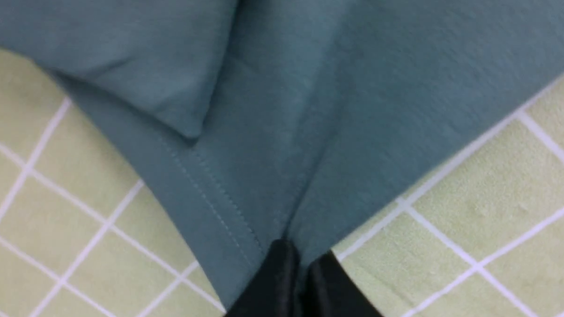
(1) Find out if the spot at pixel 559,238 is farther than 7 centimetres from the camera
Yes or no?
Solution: yes
